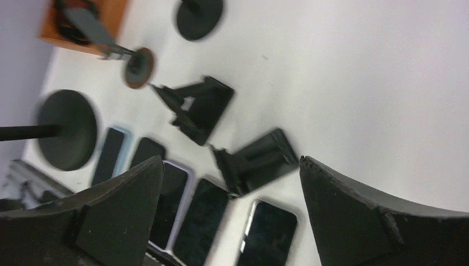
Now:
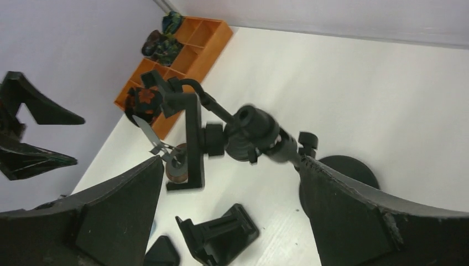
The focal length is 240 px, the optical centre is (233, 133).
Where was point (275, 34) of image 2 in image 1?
out of view
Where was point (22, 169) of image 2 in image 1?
out of view
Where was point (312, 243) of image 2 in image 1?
[285, 76]
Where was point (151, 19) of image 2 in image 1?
out of view
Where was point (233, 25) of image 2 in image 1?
out of view
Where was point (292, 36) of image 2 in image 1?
out of view
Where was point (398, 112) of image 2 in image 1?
out of view
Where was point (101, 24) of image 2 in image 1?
out of view
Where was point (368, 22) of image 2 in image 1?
out of view
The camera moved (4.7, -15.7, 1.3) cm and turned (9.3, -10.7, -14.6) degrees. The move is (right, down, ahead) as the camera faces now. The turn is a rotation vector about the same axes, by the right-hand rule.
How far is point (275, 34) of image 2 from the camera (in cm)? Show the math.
Match in image 1: out of view, so can't triangulate
Depth ≈ 56.2 cm
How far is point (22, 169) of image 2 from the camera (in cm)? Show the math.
Match in image 1: out of view, so can't triangulate
Depth ≈ 35.2 cm
